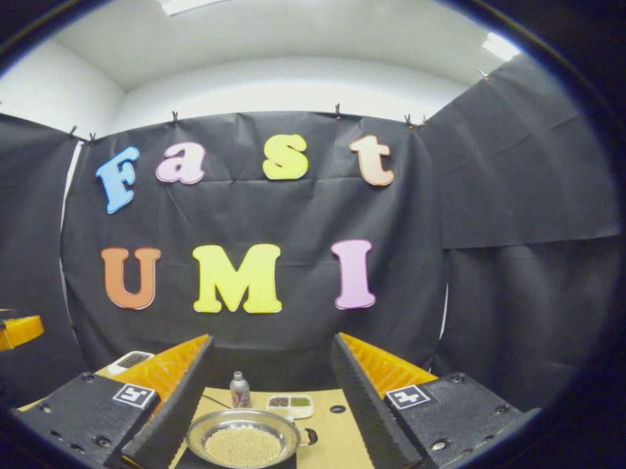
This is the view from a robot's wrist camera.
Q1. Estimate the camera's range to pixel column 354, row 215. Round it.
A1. About 98 cm.

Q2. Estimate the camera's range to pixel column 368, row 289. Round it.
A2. About 90 cm.

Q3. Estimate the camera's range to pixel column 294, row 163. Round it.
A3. About 104 cm.

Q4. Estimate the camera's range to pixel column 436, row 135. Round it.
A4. About 94 cm.

